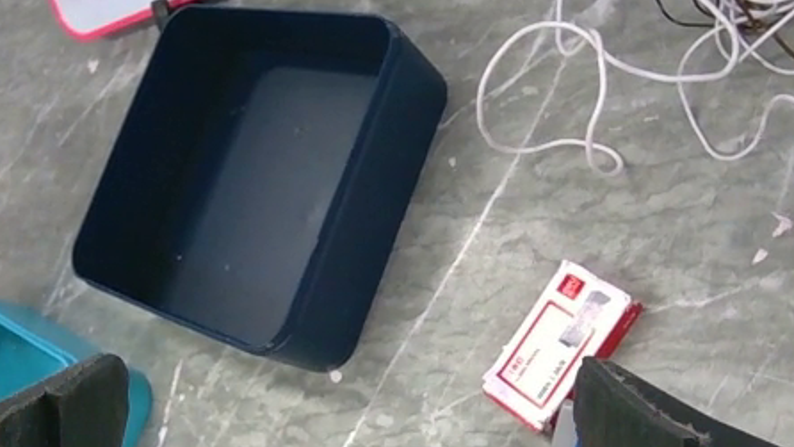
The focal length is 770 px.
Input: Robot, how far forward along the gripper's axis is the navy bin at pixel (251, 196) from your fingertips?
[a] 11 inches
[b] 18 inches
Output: [a] 11 inches
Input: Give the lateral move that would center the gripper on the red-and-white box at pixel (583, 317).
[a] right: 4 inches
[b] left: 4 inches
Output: [a] right: 4 inches
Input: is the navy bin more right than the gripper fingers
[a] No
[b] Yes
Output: [a] No
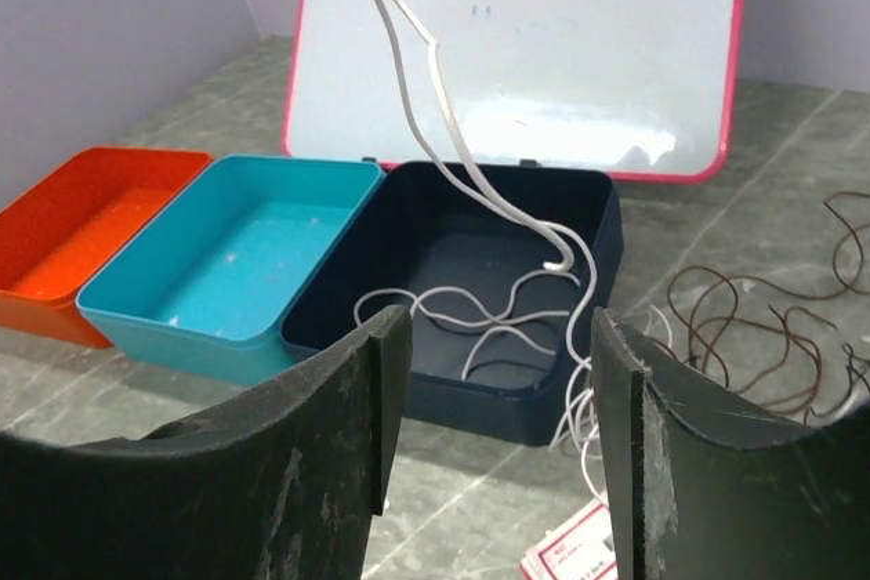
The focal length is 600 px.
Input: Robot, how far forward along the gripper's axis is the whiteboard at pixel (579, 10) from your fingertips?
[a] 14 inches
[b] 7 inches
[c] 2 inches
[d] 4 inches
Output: [a] 14 inches
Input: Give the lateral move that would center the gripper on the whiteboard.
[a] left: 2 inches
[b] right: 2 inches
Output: [b] right: 2 inches
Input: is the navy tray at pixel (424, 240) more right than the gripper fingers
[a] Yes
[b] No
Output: [b] No
